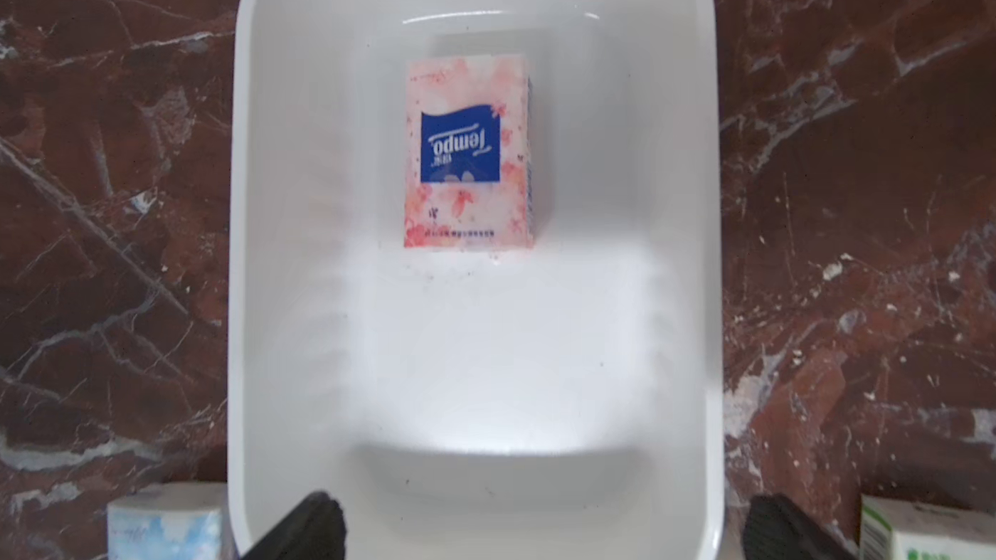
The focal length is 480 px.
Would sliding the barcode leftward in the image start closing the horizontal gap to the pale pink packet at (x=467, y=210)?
yes
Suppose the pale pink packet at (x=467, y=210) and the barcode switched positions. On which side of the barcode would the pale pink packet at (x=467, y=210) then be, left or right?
right
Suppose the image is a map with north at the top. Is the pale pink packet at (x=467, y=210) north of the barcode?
yes
